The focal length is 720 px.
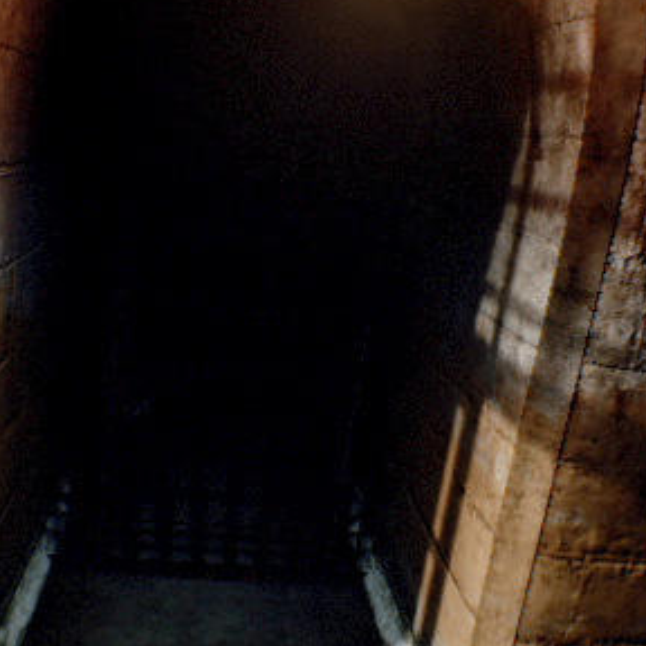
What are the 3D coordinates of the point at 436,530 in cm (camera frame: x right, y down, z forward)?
(47, 85, 299)

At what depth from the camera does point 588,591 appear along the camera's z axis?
8.00 ft

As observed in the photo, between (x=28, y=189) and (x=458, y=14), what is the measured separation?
70.8 inches

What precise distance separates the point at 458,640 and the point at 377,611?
0.81 metres

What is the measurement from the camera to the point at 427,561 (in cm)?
306

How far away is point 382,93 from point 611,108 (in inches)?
184

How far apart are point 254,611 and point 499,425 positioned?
160 centimetres

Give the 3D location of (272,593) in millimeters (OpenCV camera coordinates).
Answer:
(-243, 1306, 3507)

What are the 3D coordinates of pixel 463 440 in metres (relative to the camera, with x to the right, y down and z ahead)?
(0.55, 0.46, 2.81)

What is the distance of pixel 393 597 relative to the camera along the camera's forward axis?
3387 mm

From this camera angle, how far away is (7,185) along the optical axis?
7.37 feet

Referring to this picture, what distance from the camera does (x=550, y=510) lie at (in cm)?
235

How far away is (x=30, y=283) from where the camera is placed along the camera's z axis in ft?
8.87

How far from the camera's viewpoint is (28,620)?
3003mm

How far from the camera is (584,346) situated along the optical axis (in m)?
2.19

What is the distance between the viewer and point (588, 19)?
6.53ft
